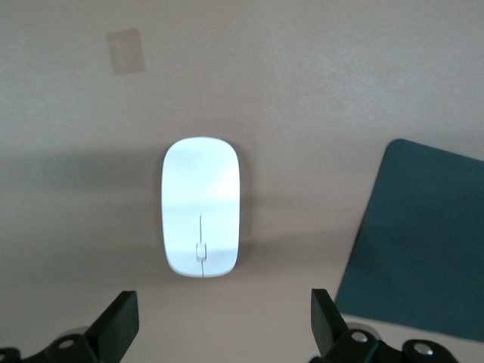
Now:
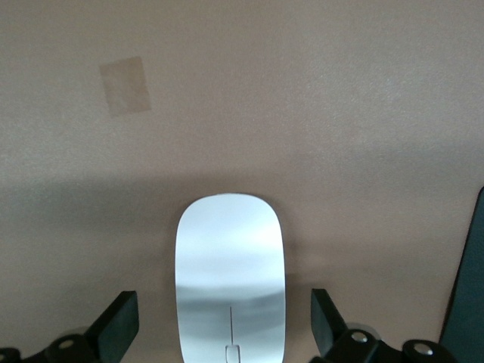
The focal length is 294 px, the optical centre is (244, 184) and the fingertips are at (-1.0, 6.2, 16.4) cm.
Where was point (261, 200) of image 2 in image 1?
[226, 143]
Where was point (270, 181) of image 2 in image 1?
[234, 129]
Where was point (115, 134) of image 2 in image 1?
[117, 89]
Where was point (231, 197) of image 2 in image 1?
[204, 140]
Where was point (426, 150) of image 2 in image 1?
[350, 112]
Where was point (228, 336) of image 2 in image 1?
[198, 236]
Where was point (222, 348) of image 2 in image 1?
[194, 245]
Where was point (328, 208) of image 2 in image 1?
[276, 152]
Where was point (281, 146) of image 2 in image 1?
[243, 104]
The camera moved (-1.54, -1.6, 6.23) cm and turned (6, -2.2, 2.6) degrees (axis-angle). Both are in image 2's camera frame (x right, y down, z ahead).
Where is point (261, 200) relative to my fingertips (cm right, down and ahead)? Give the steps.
Match in image 1: (226, 143)
Lens distortion: small
With the camera's turn undone = (226, 143) rotated by (-6, 2.2, -2.6) degrees = (236, 175)
Disparity in x = 236 - 261 = -25 px
Pixels from centre = 236 - 244 = -8 px
Depth = (focal length * move right - pixels from centre * move ahead) / disparity = (294 * (-1.54) - (-8) * 6.23) / (-25) = (-452.76 - (-49.84)) / (-25) = -402.92 / (-25) = 16.1 cm
Right of the camera = (x - centre x) * depth / focal length = (261 - 244) * 16.1 / 294 = 0.9 cm
Down from the camera = (y - centre y) * depth / focal length = (200 - 184) * 16.1 / 294 = 0.9 cm
From the fingertips = (right, down, depth) - fingertips = (0.9, 0.9, 16.1) - (-1.0, 6.2, 16.4) = (1.9, -5.3, -0.3) cm
Would the fingertips close on that exact spot? no
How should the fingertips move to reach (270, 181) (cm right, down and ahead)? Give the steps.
Match in image 1: (234, 129)
Lens distortion: small
With the camera's turn undone = (234, 129) rotated by (-6, 2.2, -2.6) degrees = (244, 161)
Disparity in x = 244 - 270 = -26 px
Pixels from centre = 244 - 244 = 0 px
Depth = (focal length * move right - pixels from centre * move ahead) / disparity = (294 * (-1.54) - 0 * 6.23) / (-26) = (-452.76 - 0) / (-26) = -452.76 / (-26) = 17.4 cm
Right of the camera = (x - centre x) * depth / focal length = (270 - 244) * 17.4 / 294 = 1.5 cm
Down from the camera = (y - centre y) * depth / focal length = (181 - 184) * 17.4 / 294 = -0.2 cm
From the fingertips = (right, down, depth) - fingertips = (1.5, -0.2, 17.4) - (-1.0, 6.2, 16.4) = (2.5, -6.4, 1.0) cm
Would the fingertips close on that exact spot? no
